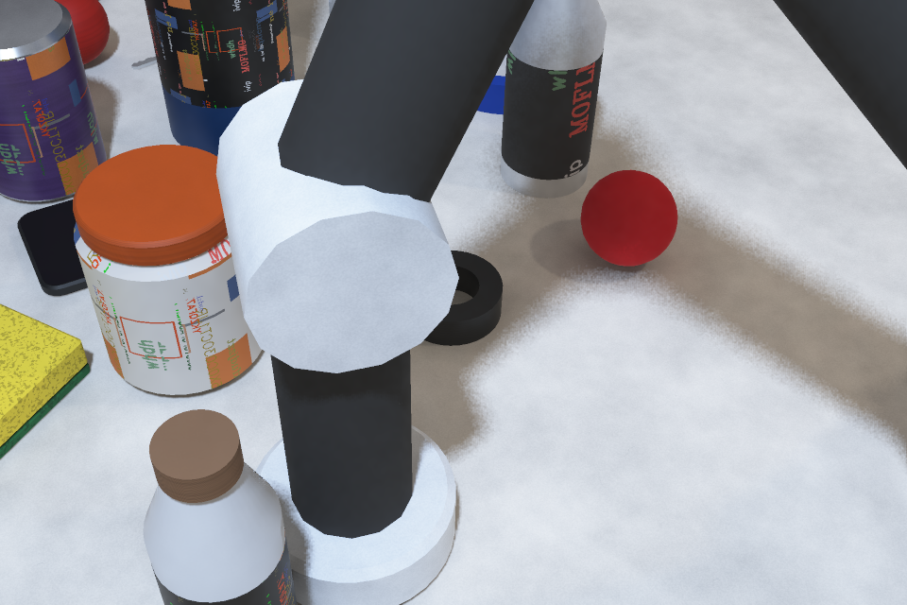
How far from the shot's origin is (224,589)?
0.39 m

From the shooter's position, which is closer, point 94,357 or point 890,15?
point 890,15

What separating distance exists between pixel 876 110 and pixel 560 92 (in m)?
0.33

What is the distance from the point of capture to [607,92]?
788 millimetres

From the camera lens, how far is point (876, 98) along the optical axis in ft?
1.05

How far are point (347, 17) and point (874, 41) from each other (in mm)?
151

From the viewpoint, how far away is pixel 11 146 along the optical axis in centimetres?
65.2

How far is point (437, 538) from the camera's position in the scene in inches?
18.83

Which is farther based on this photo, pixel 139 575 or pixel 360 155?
pixel 139 575

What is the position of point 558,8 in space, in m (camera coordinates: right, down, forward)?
(0.060, -0.167, 0.615)

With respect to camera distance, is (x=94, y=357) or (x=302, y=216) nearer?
(x=302, y=216)

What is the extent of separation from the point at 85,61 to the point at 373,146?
20.82 inches

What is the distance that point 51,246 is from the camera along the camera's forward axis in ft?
2.12

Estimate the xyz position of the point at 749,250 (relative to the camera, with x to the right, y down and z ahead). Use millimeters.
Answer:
(182, -32, 667)

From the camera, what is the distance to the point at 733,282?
0.65 metres

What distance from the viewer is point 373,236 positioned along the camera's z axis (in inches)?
13.45

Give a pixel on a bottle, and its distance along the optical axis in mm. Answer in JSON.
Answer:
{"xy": [213, 519], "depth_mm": 372}

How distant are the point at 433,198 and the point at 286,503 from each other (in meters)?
0.27
